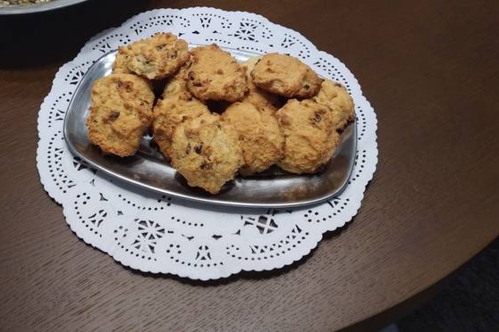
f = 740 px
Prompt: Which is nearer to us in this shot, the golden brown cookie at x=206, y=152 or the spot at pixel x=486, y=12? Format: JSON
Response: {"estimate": "golden brown cookie at x=206, y=152"}

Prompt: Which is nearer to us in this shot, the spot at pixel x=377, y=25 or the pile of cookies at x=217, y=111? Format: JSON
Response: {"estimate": "pile of cookies at x=217, y=111"}

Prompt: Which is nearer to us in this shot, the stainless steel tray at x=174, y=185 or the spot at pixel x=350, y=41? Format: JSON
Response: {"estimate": "stainless steel tray at x=174, y=185"}

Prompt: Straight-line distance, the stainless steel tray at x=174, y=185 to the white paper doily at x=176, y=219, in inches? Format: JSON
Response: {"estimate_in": 1.2}

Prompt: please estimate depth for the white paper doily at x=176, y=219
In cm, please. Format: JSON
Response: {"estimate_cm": 64.3}

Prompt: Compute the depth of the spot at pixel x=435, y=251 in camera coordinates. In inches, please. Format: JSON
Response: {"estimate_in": 24.7}

